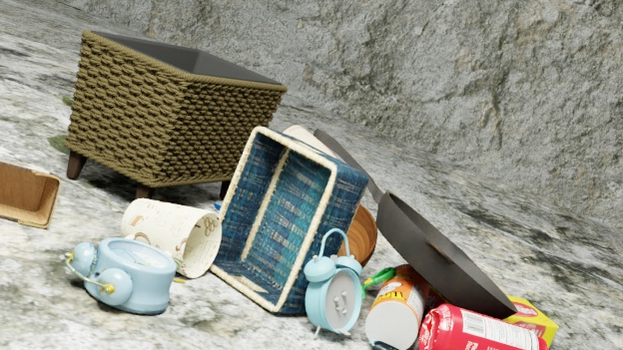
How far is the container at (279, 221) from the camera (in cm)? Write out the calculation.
Edges: (315, 148), (246, 296)
True size ~ 19.4 cm
Apparent size = sqrt((315 - 246)**2 + (296 - 148)**2) = 163 px
Focal length ~ 920 px
Distance from the camera = focal length * true size / apparent size = 920 * 19.4 / 163 = 109.5 cm
